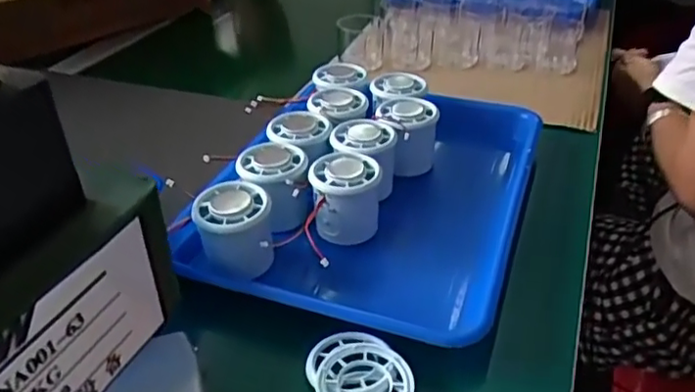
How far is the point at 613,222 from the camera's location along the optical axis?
88.4cm

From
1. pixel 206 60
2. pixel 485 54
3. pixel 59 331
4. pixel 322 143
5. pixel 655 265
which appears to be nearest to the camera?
pixel 59 331

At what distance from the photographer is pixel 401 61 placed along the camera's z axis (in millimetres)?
779

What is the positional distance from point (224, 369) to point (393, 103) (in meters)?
0.28

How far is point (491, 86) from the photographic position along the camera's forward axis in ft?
2.62

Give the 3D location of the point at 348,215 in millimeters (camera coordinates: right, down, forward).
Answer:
(1, 15, 467)

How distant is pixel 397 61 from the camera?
780 mm

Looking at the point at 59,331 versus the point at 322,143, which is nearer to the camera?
the point at 59,331

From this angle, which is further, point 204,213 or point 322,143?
point 322,143

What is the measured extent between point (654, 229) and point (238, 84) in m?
0.77

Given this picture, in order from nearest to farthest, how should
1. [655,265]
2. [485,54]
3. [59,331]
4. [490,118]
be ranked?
[59,331], [490,118], [655,265], [485,54]

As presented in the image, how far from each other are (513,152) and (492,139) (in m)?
0.02

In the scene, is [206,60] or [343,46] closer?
[343,46]

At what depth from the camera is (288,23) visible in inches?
67.94

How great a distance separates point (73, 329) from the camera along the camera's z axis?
0.11 m

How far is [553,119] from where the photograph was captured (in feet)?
2.87

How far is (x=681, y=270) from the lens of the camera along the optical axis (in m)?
0.70

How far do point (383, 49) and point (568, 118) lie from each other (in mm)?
309

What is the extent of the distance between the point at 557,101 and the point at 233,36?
1044 mm

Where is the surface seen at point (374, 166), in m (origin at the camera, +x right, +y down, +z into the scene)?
(0.021, -0.023, 0.475)

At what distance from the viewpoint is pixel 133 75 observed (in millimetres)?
1113

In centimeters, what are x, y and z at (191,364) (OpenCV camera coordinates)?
(-9.3, 10.0, 36.4)

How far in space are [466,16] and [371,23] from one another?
0.15m
